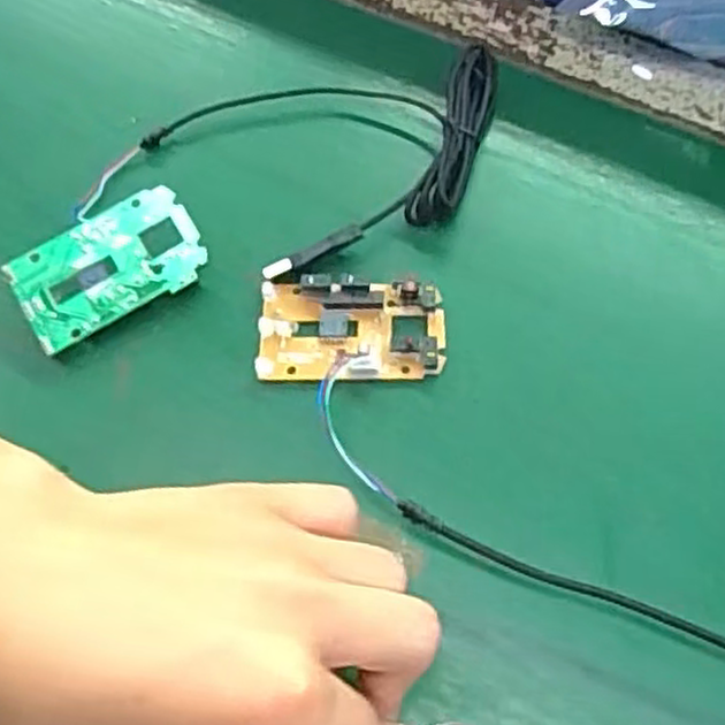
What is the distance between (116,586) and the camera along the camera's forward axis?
0.795 feet

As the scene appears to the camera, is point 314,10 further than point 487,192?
Yes

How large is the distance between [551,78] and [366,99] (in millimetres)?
100

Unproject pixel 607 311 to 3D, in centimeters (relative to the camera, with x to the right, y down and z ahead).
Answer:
(10.8, -2.6, 37.8)

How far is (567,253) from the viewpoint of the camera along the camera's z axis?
38.5 centimetres

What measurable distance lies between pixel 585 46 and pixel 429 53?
0.277ft

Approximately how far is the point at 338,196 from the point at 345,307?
0.227ft

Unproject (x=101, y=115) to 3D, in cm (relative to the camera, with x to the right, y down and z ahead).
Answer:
(-13.7, -13.2, 43.6)

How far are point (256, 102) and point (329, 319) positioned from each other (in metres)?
0.129

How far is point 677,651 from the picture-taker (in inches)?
12.67

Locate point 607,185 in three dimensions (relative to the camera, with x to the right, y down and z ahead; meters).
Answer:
(0.117, -0.087, 0.399)

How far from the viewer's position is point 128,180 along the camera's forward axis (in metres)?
0.418

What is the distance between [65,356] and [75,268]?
3.7cm

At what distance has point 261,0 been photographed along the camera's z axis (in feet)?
1.533

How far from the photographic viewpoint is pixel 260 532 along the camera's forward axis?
26.8 cm

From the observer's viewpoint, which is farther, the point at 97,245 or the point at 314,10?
the point at 314,10

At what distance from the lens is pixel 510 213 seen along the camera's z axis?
0.392 metres

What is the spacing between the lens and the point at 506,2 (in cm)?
45.3

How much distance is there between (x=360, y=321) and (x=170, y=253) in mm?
88

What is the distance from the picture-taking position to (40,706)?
23.1 cm
